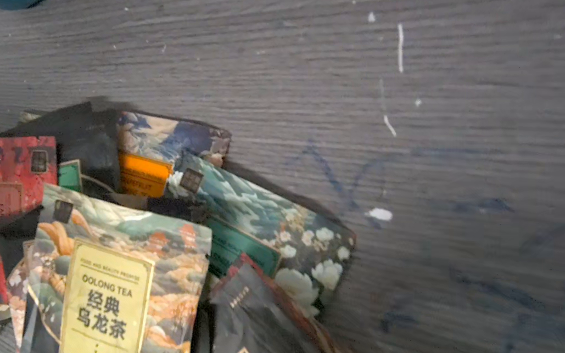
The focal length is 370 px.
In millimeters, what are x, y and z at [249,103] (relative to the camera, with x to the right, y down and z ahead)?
(-15, -29, 157)

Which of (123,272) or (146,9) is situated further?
(146,9)

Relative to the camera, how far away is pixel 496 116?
129mm

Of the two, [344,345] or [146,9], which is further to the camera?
[146,9]

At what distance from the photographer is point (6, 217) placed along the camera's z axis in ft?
0.510

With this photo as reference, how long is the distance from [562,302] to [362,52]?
95mm

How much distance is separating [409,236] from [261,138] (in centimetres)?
6.5

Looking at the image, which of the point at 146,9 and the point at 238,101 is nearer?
the point at 238,101

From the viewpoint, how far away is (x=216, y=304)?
12.9 cm

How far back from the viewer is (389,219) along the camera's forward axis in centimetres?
13.5

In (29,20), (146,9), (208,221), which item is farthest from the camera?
(29,20)

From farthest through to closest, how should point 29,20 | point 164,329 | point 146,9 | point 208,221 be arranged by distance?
point 29,20 > point 146,9 > point 208,221 > point 164,329

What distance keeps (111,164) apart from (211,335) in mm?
82

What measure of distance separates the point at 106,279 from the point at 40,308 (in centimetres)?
3.6

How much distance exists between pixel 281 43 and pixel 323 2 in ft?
0.069

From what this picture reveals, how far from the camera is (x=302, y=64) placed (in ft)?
0.497

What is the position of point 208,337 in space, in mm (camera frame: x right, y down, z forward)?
(-27, 53, 126)

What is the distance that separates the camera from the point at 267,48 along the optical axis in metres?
0.157

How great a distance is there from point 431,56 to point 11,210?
7.36 inches

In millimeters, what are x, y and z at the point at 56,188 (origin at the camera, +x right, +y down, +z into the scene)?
(-94, 4, 140)

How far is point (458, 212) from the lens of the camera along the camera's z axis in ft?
0.423

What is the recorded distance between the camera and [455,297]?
12.6cm

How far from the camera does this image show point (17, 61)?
21.2 centimetres
